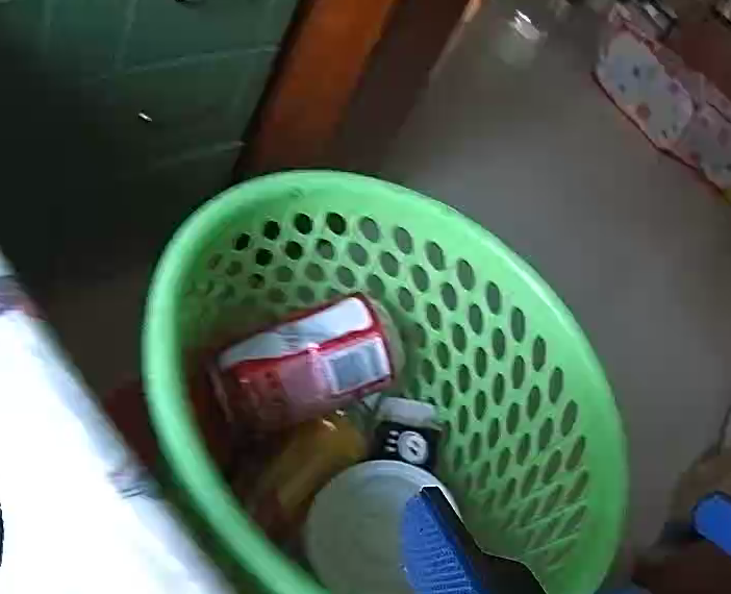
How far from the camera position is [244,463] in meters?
0.395

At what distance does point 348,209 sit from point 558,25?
178.63 inches

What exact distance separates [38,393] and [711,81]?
4757 mm

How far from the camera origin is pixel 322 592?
0.698 feet

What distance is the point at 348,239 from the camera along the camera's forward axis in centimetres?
40.2

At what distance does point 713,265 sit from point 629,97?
1245 millimetres

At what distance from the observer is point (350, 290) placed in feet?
1.423

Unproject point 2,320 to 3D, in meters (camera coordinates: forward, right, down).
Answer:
(0.205, -0.130, 0.008)

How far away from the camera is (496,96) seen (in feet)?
8.895

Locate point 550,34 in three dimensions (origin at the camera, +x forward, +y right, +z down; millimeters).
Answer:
(3950, 1314, -1719)

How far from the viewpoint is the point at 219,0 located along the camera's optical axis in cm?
82.9

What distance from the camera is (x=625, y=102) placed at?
352.2 cm

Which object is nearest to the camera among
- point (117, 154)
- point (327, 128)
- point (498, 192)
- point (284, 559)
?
point (284, 559)

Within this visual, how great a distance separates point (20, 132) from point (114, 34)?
0.579 feet

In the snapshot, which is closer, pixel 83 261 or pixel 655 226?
pixel 83 261

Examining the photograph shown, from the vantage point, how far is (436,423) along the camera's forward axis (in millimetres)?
459

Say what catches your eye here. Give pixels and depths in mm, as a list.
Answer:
- white lid [355,531]: 380 mm
- green perforated basket [532,323]: 402 mm
- red Coke can [303,365]: 379 mm

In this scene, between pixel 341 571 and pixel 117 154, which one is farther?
pixel 117 154
